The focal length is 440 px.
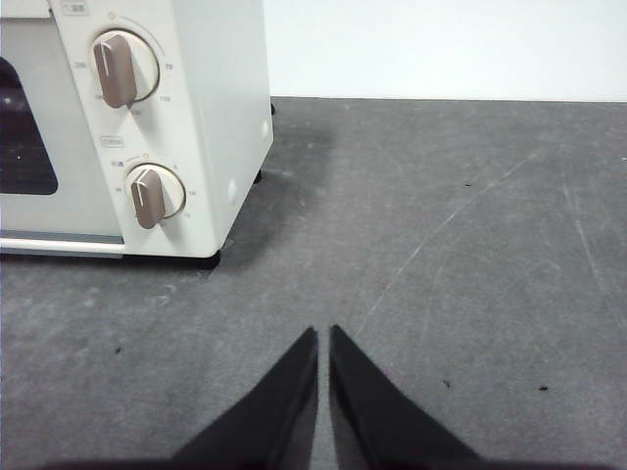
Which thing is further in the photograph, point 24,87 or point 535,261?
point 535,261

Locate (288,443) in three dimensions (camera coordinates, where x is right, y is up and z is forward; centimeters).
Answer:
(-0.5, -3.5, 7.4)

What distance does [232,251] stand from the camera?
0.35 metres

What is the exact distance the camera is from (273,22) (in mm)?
640

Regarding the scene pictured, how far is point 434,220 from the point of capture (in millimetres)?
392

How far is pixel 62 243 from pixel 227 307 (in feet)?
0.41

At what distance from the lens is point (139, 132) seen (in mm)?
252

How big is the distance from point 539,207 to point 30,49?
1.328 ft

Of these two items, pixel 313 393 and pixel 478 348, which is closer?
pixel 313 393

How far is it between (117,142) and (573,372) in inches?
11.64

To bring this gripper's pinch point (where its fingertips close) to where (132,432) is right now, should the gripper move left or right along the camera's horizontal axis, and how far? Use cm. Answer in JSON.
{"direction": "left", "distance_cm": 9.6}

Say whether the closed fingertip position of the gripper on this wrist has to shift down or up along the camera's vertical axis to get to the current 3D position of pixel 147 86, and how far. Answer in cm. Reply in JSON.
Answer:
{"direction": "up", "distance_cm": 10.8}

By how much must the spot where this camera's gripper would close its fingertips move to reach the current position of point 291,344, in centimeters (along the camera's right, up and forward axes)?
(-2.0, -3.9, 15.1)

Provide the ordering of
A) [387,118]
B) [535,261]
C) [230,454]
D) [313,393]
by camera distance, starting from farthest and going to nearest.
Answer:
1. [387,118]
2. [535,261]
3. [313,393]
4. [230,454]

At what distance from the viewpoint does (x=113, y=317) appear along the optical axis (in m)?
0.29

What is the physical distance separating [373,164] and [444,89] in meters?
0.26

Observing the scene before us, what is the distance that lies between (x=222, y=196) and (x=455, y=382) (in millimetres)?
187

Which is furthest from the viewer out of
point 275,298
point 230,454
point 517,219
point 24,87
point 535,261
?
point 517,219

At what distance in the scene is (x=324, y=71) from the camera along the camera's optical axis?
0.67m

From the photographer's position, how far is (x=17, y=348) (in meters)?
0.27

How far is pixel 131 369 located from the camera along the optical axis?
0.26 metres

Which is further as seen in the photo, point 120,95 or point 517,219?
point 517,219

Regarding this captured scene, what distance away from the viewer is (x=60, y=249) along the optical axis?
0.31m

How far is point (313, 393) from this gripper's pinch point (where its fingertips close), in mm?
24

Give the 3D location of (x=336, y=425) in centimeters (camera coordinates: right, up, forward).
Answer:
(0.3, -4.4, 10.2)

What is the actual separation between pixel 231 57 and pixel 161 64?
8.3cm

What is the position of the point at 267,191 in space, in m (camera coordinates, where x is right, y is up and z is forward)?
(-0.053, 0.042, 0.439)
